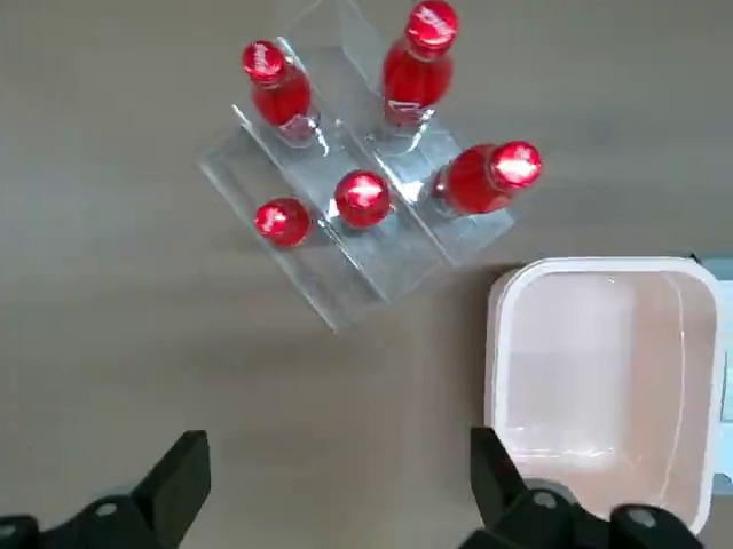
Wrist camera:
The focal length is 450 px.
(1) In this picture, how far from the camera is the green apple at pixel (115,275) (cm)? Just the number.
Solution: not found
